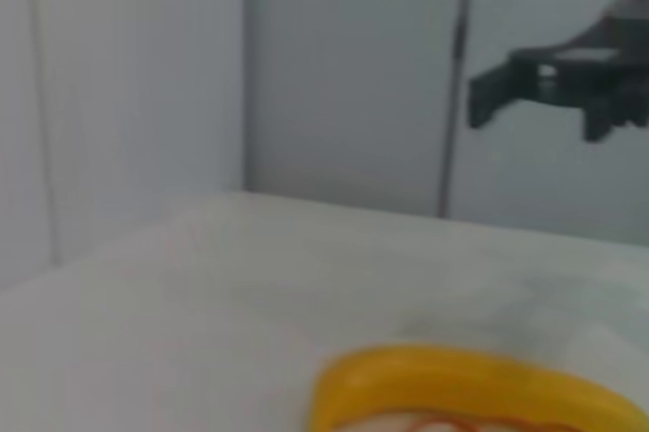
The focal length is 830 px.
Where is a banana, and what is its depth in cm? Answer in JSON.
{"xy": [472, 389], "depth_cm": 47.5}
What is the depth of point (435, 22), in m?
0.893
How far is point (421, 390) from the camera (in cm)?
48.1
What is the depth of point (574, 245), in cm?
80.8
